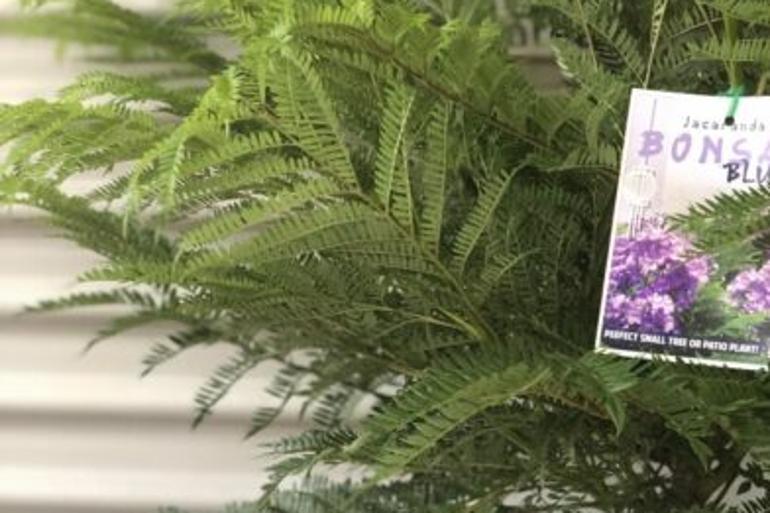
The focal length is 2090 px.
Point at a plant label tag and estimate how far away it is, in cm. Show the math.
Location: (672, 262)
Edges: (688, 362), (721, 95)
Size in pixels = √((721 - 688)² + (362 - 95)²) = 269 px
True size ≈ 14.1 cm
Depth = focal length × true size / size in pixels = 2090 × 14.1 / 269 = 109.6 cm
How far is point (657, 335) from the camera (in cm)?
108.9
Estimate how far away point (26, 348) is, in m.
1.68
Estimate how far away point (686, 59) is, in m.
1.12
